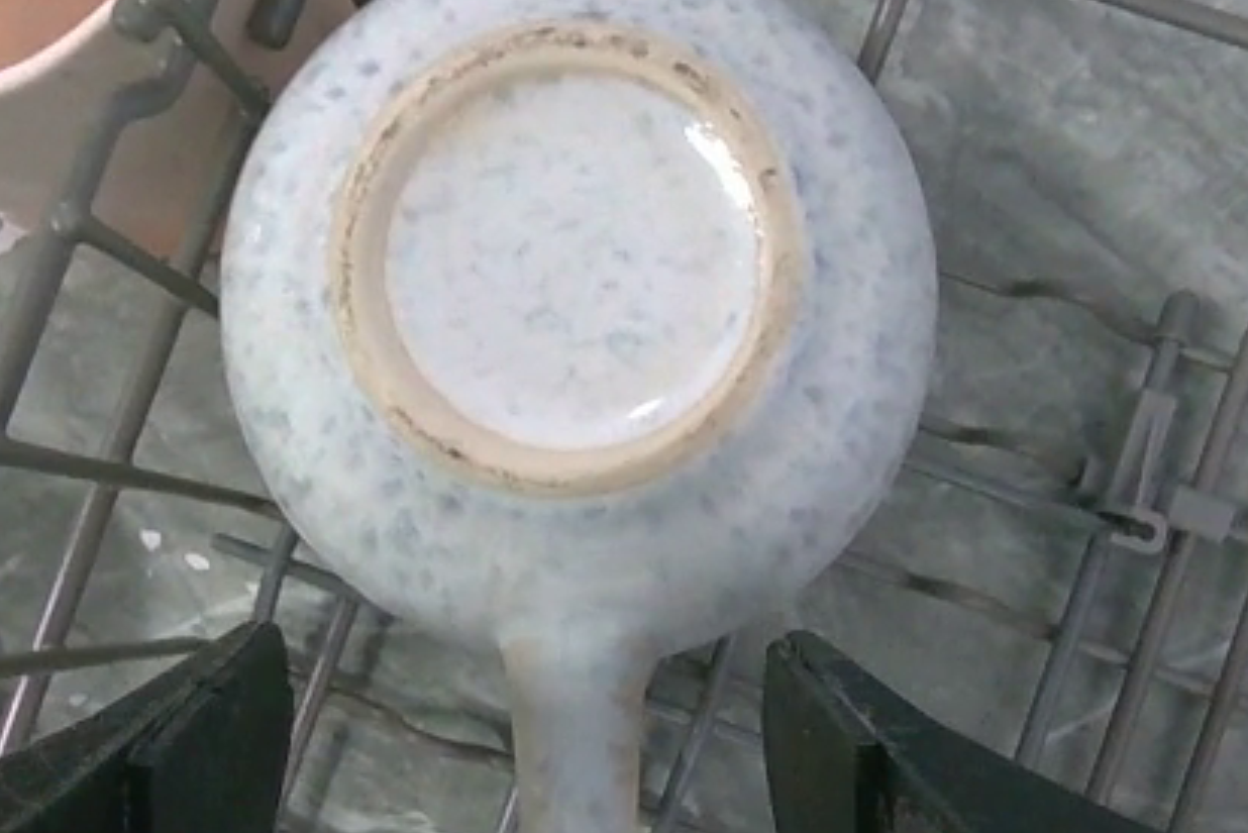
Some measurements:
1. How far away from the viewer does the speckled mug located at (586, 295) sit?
0.133 m
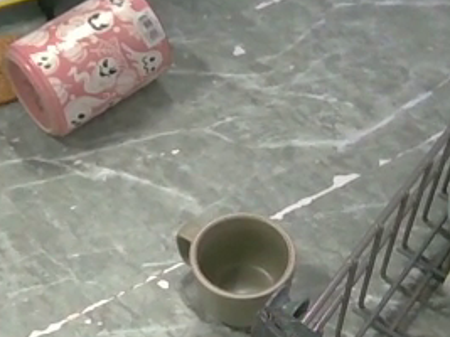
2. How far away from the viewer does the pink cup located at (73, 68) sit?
0.525 m
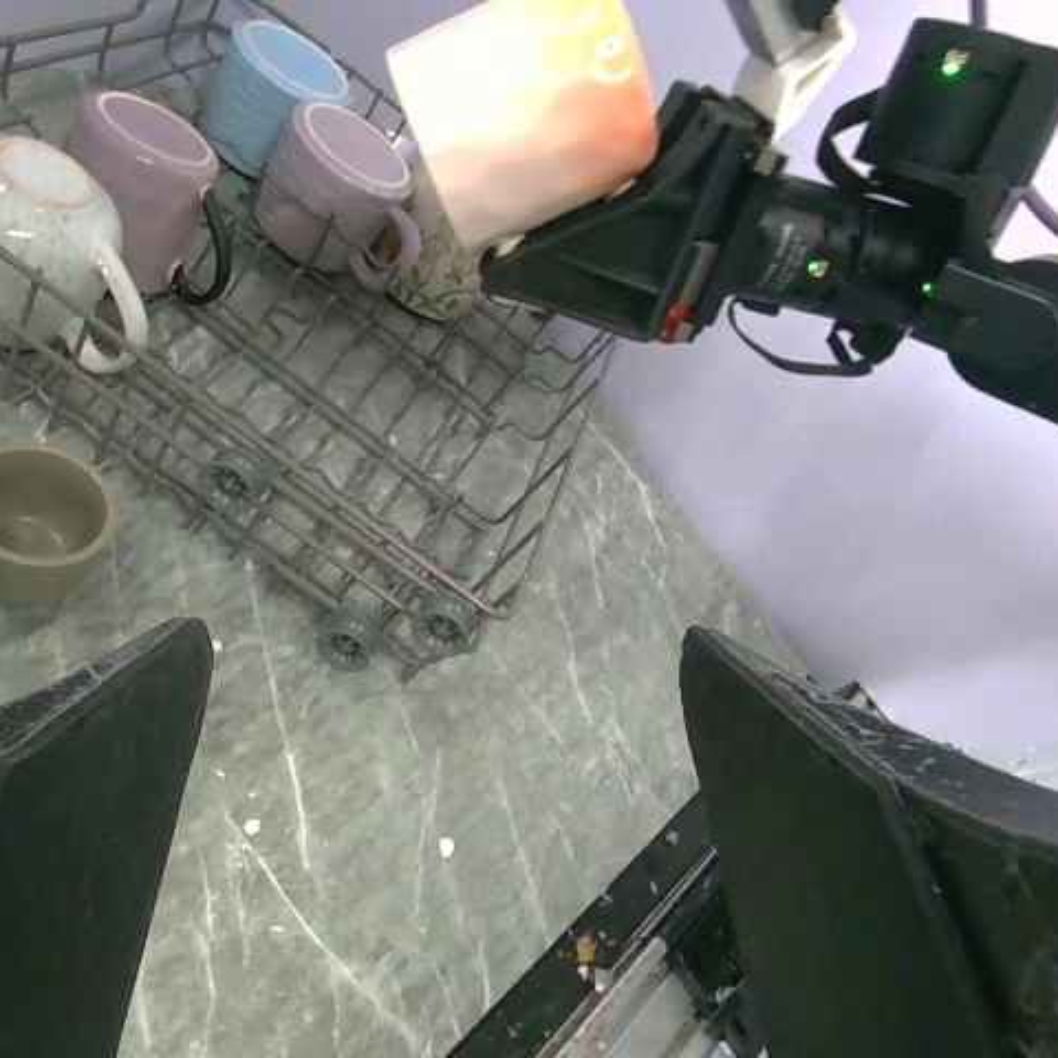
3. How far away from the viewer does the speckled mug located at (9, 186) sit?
0.409 m
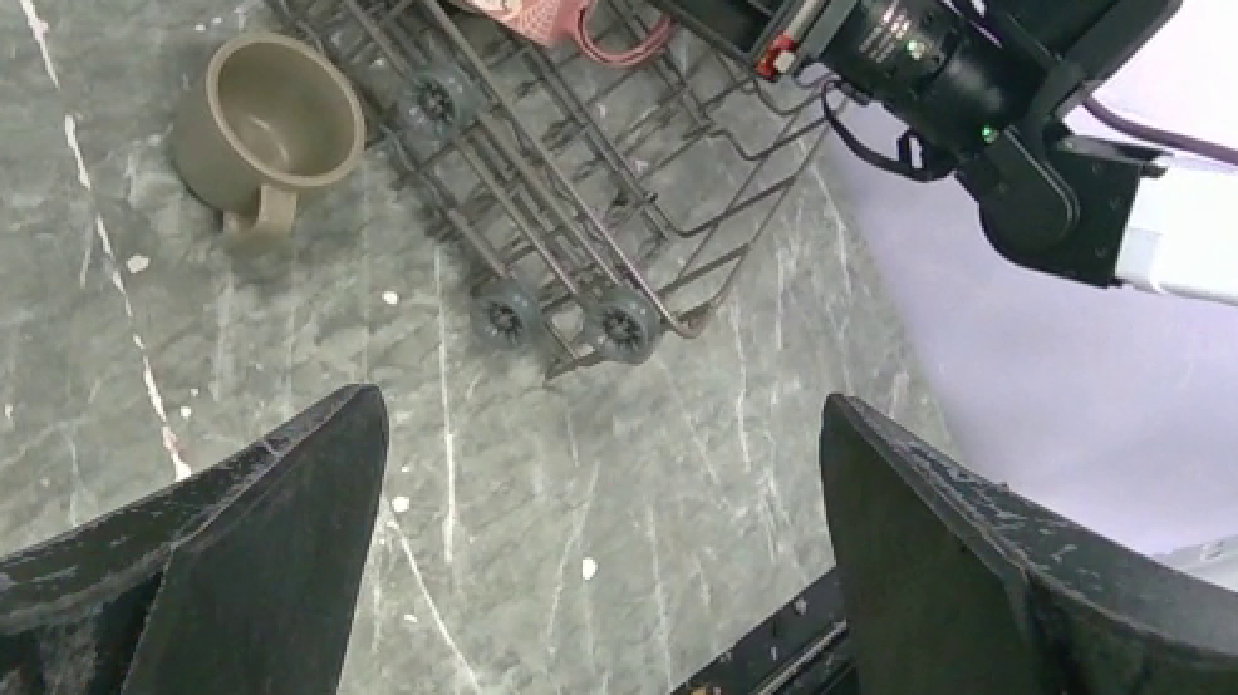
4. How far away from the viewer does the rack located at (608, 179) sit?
0.595 m
